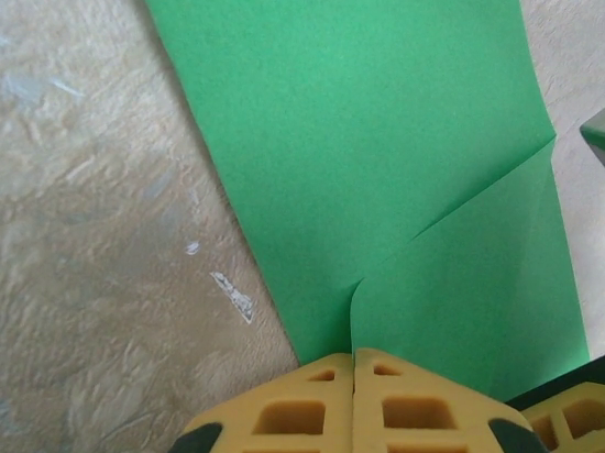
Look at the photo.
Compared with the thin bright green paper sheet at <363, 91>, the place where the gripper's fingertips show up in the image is lower.
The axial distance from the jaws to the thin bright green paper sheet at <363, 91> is 2.4 cm.
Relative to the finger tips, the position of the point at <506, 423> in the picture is lower.
